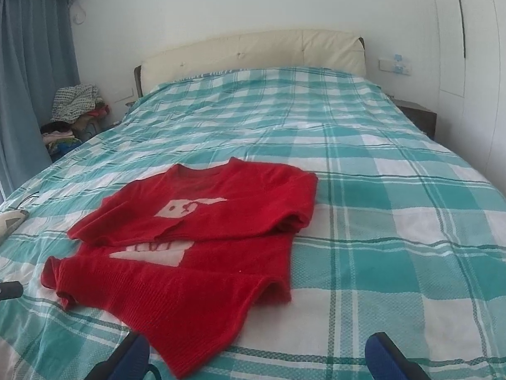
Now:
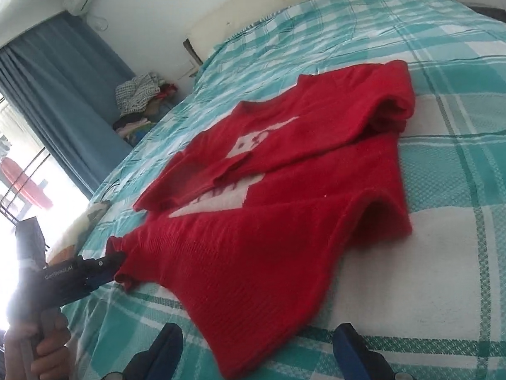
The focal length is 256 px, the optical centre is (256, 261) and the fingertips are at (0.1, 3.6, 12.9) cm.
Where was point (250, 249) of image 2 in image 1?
[191, 298]
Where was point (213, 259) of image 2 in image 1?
[161, 301]
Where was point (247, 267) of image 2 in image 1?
[188, 309]
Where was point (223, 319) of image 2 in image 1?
[170, 341]
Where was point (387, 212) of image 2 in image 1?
[278, 288]
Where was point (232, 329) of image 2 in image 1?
[177, 347]
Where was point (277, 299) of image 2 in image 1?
[208, 330]
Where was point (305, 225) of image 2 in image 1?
[228, 290]
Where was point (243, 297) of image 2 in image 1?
[185, 328]
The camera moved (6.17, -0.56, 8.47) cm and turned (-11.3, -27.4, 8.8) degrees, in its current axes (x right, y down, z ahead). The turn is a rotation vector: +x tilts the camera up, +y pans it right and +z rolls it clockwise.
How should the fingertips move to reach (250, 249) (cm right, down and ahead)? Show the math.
Match in image 1: (191, 298)
Lens distortion: small
Corrected for the turn = (191, 298) rotated by (11.3, 27.4, -8.8) degrees = (318, 246)
Disparity in x = 318 − 250 = 68 px
Pixels from centre = 318 − 256 = 62 px
Depth = (focal length × move right − pixels from centre × move ahead) / disparity = (256 × 6.17 − 62 × 8.47) / 68 = (1579.52 − 525.14) / 68 = 1054.38 / 68 = 15.5 cm
Right of the camera = (x − centre x) × depth / focal length = (250 − 256) × 15.5 / 256 = -0.4 cm
Down from the camera = (y − centre y) × depth / focal length = (249 − 261) × 15.5 / 256 = -0.7 cm
Offset = (right, down, depth) − fingertips = (-0.4, -0.7, 15.5) − (0.1, 3.6, 12.9) = (-0.5, -4.3, 2.6) cm
If I closed now, would that point be between the fingertips? no
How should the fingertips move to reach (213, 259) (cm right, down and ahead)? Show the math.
Match in image 1: (161, 301)
Lens distortion: too large to triangulate
Depth by eye ≈ 18.1 cm
Right of the camera = (x − centre x) × depth / focal length = (213 − 256) × 18.1 / 256 = -3.0 cm
Down from the camera = (y − centre y) × depth / focal length = (259 − 261) × 18.1 / 256 = -0.1 cm
Offset = (right, down, depth) − fingertips = (-3.0, -0.1, 18.1) − (0.1, 3.6, 12.9) = (-3.1, -3.7, 5.2) cm
If I closed now, would that point be between the fingertips? no
